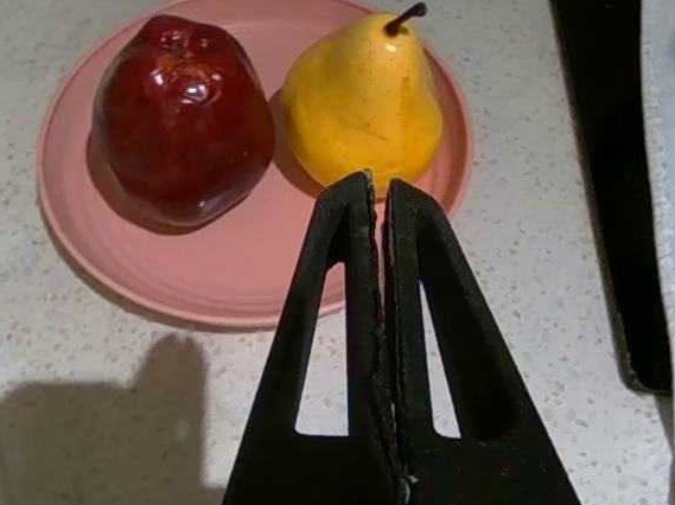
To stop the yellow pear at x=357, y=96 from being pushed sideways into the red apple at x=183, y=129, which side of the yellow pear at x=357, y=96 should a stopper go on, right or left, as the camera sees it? left
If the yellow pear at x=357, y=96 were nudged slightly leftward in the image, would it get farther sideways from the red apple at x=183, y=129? no
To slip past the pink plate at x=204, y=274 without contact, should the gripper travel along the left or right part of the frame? right
